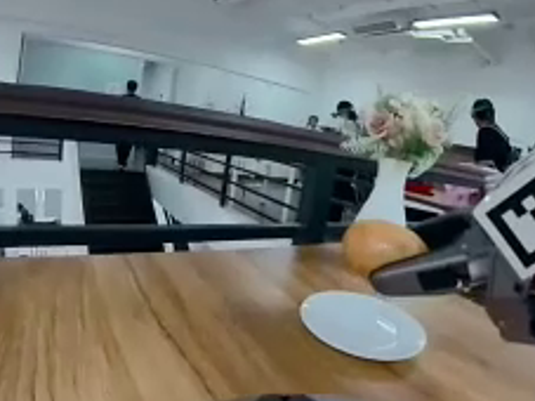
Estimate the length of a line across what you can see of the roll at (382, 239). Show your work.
Actual size ≈ 6.9 cm
Opposite edges: (342, 256), (407, 230)
Size in pixels = √((407 - 342)² + (256 - 230)²) = 70 px
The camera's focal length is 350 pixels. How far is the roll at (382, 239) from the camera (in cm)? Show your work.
Distance from the camera = focal length × actual size / size in pixels = 350 × 6.9 / 70 = 34.5 cm
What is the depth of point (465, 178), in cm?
125.4
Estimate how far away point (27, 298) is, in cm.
33.5
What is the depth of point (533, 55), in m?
3.879
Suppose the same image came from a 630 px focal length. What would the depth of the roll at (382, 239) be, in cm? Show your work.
Distance from the camera = focal length × actual size / size in pixels = 630 × 6.9 / 70 = 62.1 cm
